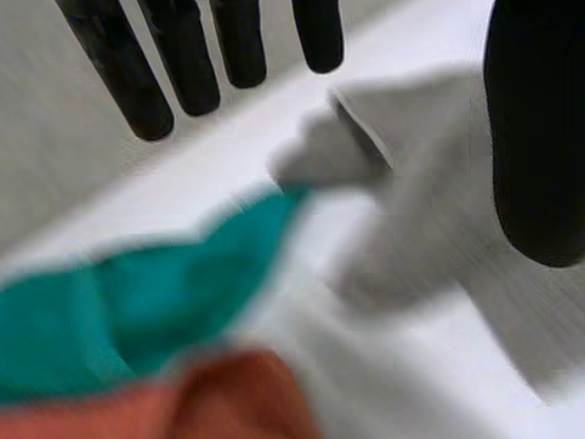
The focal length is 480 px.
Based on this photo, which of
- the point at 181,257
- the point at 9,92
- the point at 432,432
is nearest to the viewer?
the point at 432,432

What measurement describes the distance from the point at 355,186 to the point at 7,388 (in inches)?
10.16

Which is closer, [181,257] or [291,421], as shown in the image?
[291,421]

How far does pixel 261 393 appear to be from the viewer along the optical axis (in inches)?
9.51

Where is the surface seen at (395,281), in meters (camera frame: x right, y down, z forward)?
(0.059, 0.036, 0.271)

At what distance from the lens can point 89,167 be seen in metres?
0.644

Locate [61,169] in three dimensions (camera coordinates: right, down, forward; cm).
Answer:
(-29.9, -6.6, 62.7)

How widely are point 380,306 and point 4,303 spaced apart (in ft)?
0.827

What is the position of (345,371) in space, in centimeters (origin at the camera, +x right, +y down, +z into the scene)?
(2.6, 7.6, 23.9)

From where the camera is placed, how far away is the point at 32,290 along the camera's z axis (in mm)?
348

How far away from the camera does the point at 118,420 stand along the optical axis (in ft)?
0.843

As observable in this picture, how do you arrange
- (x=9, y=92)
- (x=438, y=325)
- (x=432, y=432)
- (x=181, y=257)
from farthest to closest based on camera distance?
(x=9, y=92), (x=181, y=257), (x=438, y=325), (x=432, y=432)

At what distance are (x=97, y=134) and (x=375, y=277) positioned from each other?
49.2 cm

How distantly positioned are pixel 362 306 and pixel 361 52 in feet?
1.682

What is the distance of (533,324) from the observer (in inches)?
8.32

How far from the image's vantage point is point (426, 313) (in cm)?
24.5

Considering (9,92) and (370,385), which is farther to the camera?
(9,92)

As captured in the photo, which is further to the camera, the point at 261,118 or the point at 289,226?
the point at 261,118

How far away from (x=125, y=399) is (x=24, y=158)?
0.454 m

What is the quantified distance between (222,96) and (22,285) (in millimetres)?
430

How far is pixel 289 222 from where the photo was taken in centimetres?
35.5

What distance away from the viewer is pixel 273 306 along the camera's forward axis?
11.83 inches

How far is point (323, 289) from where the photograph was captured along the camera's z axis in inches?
11.56
